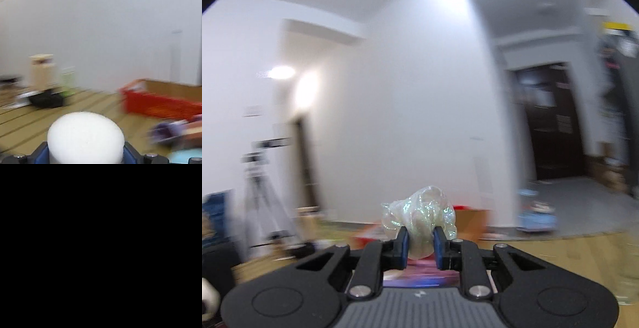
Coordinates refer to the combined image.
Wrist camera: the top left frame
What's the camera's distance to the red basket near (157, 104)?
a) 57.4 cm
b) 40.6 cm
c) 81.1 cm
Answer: a) 57.4 cm
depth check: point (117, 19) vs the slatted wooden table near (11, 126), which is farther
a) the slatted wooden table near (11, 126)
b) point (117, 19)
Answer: b) point (117, 19)
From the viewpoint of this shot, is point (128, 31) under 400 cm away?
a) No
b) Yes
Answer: b) Yes
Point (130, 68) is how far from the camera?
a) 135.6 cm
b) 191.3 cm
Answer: b) 191.3 cm
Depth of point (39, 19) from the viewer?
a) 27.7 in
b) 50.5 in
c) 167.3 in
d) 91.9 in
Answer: d) 91.9 in
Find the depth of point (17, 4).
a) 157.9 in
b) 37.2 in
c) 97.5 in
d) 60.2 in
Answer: c) 97.5 in
